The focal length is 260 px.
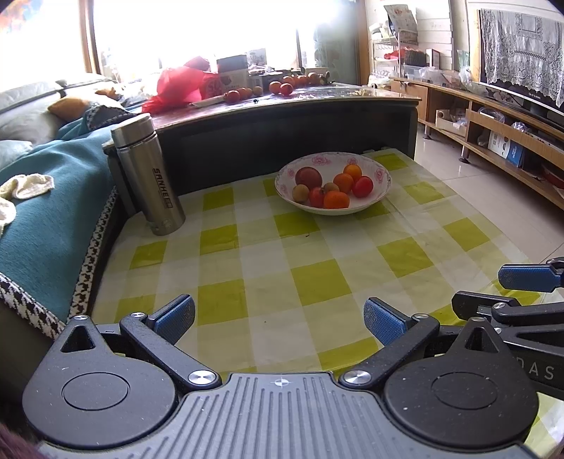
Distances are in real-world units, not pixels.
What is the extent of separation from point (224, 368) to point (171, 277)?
0.15 m

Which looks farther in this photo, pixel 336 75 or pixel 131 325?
pixel 336 75

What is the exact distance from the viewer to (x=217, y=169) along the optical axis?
46.8cm

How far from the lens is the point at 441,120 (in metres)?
1.24

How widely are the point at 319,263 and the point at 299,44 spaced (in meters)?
2.86

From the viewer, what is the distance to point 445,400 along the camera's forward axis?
0.04 meters

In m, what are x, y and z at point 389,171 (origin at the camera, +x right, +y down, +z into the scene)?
(0.198, -0.122, 0.447)

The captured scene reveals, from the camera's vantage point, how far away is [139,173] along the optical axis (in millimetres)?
324

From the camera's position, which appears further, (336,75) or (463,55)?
(336,75)

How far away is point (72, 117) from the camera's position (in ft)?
2.90

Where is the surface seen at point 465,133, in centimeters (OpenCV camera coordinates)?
(103.4, -58.7, 113.0)

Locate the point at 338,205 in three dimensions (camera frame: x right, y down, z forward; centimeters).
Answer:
(7.6, -4.4, 34.8)

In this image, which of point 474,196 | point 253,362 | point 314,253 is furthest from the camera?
point 474,196

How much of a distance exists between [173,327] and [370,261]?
24.6cm

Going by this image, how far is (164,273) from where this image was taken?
0.32 metres

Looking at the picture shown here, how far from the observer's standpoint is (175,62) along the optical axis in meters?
2.14

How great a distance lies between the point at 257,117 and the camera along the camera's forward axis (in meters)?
0.42

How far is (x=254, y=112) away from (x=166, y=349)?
1.386 ft

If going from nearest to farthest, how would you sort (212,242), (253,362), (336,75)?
(253,362), (212,242), (336,75)

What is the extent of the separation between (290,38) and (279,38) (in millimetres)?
124

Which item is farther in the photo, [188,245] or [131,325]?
[188,245]

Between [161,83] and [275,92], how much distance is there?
1.099 feet

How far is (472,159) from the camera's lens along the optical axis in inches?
46.98
